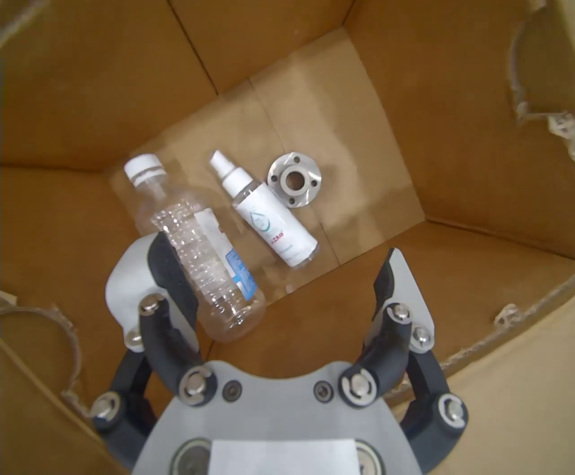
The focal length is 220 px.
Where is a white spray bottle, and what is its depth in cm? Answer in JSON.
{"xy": [256, 203], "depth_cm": 20.0}
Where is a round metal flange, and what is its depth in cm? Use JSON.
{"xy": [294, 177], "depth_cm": 22.5}
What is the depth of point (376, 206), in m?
0.244
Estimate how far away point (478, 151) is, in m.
0.143
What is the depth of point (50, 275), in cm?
13.0
